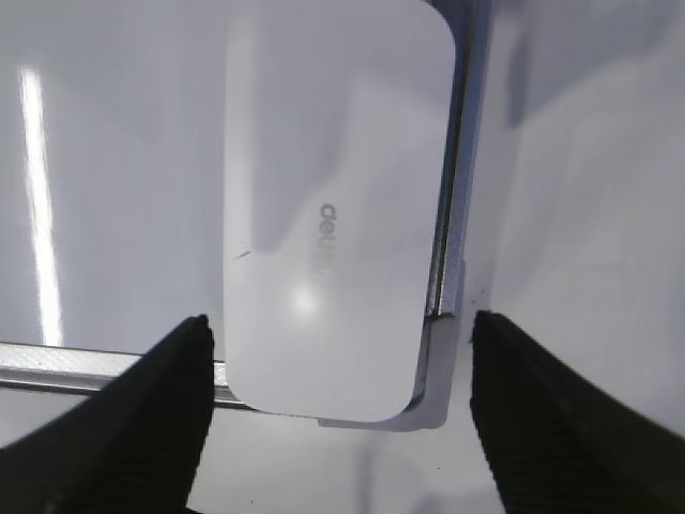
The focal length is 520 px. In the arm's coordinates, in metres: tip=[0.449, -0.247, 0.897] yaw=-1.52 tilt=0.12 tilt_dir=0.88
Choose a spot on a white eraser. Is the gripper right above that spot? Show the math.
White eraser: pixel (333, 205)
Going straight down, the gripper lands at: (348, 281)
Gap right in the picture ≈ -0.005 m
Gap up in the picture ≈ 0.023 m
Picture right, in the arm's axes = (cos(yaw), sin(yaw)) = (cos(-1.52), sin(-1.52)) = (0.051, -0.999)
Picture up, in the arm's axes = (-sin(yaw), cos(yaw)) = (0.999, 0.051)
Move = gap right × picture right + gap up × picture up = -0.005 × (0.051, -0.999) + 0.023 × (0.999, 0.051) = (0.023, 0.006) m
Goal = tip + move = (0.449, -0.247) + (0.023, 0.006) = (0.472, -0.241) m
Length of the move = √(0.023² + 0.006²) = 0.024 m
Lined up (within 0.02 m)? 0.024 ≥ 0.02, so no
